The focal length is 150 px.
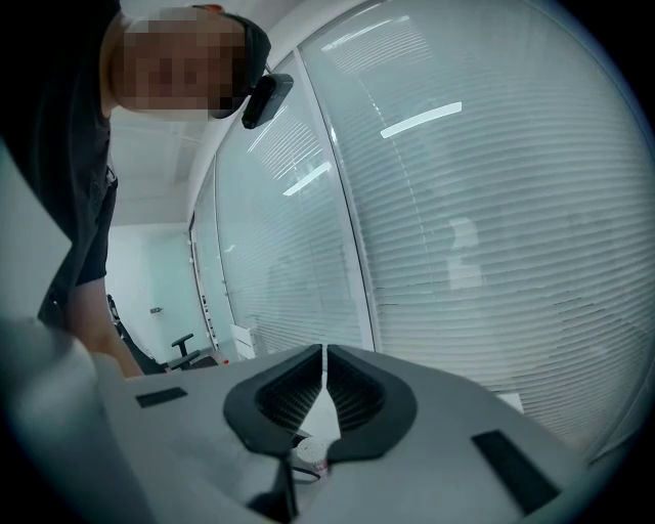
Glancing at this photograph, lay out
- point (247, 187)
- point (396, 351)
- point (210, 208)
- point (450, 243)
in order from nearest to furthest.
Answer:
point (450, 243), point (396, 351), point (247, 187), point (210, 208)

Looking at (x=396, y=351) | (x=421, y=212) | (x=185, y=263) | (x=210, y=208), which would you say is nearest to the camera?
(x=421, y=212)

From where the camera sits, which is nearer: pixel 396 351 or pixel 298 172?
pixel 396 351

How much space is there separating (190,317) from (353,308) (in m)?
2.857

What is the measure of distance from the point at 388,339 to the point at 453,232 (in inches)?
12.09

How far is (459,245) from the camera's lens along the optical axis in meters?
0.259

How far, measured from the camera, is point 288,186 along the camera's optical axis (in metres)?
0.517

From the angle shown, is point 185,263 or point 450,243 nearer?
point 450,243

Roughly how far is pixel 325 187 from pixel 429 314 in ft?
1.416

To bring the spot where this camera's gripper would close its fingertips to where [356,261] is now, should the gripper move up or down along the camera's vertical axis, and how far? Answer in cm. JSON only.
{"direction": "up", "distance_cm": 5.8}

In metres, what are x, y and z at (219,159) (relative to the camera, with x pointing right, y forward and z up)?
(-0.878, 0.966, 0.848)

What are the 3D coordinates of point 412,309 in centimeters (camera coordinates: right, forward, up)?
(20.3, 33.4, -11.0)

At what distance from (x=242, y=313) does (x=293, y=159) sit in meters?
0.900

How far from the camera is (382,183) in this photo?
1.116 feet

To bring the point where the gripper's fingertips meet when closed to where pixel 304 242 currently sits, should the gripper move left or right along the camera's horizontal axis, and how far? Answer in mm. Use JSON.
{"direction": "left", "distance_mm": 69}

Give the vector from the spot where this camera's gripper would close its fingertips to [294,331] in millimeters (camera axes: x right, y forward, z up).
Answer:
(-127, 480, -219)

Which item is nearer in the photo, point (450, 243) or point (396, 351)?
point (450, 243)

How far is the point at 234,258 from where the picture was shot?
84.4 cm

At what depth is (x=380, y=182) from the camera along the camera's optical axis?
34.2 cm

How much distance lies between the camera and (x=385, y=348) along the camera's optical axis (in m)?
0.387

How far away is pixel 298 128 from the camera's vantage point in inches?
18.15

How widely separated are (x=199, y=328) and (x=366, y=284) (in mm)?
2941

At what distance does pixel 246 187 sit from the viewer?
70.3 cm

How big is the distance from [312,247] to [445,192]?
0.379m

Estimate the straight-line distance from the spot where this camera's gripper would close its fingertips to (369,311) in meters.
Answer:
0.314

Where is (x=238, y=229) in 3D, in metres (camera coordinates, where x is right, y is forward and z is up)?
(-0.489, 0.778, 0.186)

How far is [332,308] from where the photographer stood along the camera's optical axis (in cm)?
46.3
